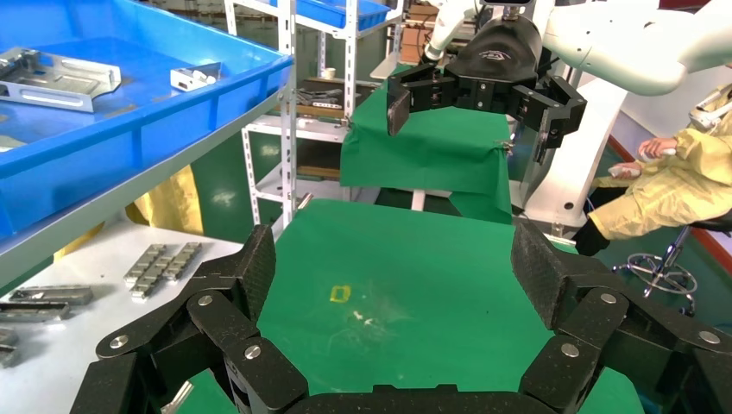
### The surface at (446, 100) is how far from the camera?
approx. 12.4in

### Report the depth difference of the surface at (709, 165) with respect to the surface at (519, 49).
approx. 33.1in

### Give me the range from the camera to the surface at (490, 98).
approx. 11.9in

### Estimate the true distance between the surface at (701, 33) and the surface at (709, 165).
approx. 37.7in

